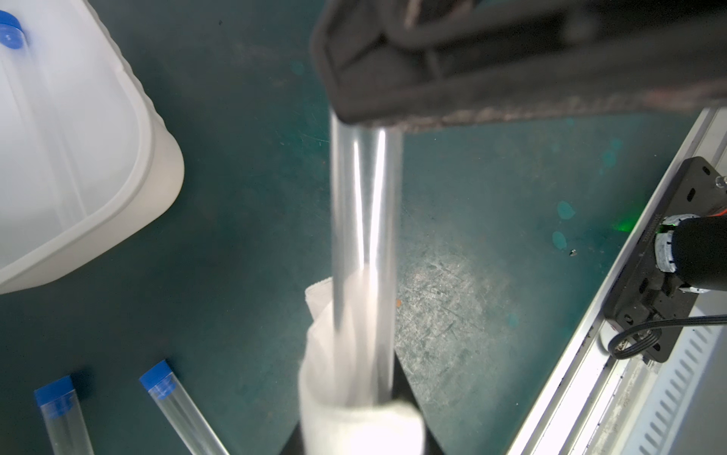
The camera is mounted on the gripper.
Question: How far is the surface at 190,223 from where the picture was taken? Measure in mm. Digits only.
Answer: 196

Question: How far is the surface at 290,342 from where the picture was taken? Measure in mm. Digits only.
Answer: 198

Question: How far is the surface at 94,377 from where the picture was taken? Measure in mm. Digits only.
Answer: 177

Question: How far is the surface at 649,387 from where the picture was taken? Measure in mm. Digits only.
Answer: 240

